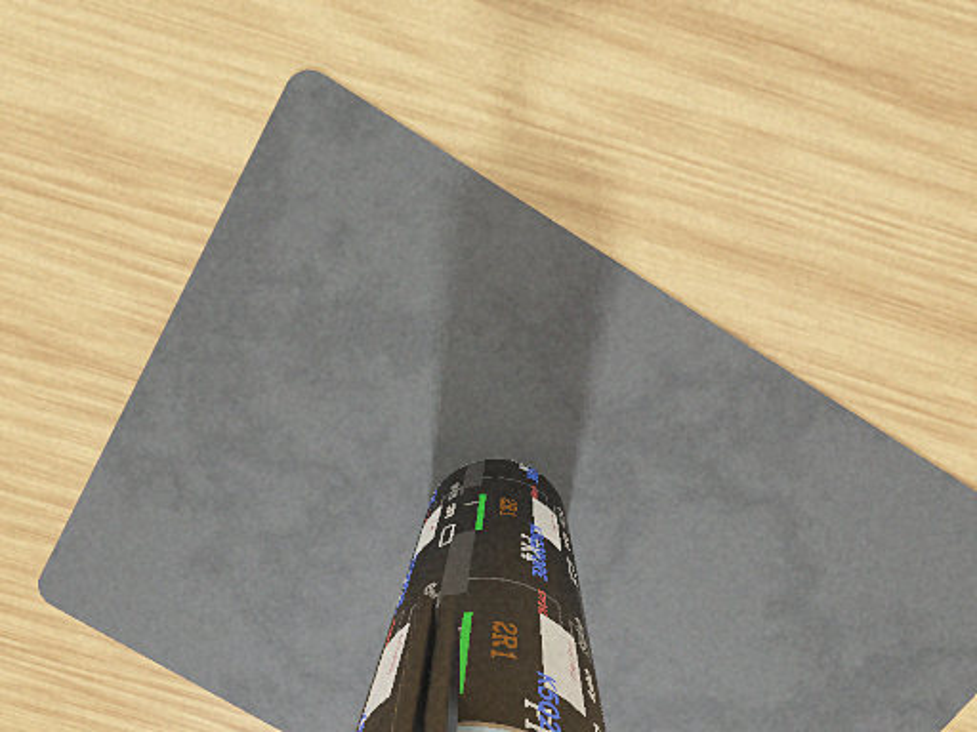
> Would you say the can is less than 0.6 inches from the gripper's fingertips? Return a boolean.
False
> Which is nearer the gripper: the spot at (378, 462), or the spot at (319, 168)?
The spot at (378, 462).
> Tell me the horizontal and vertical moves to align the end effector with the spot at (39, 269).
Left 6.2 inches, then up 2.2 inches.
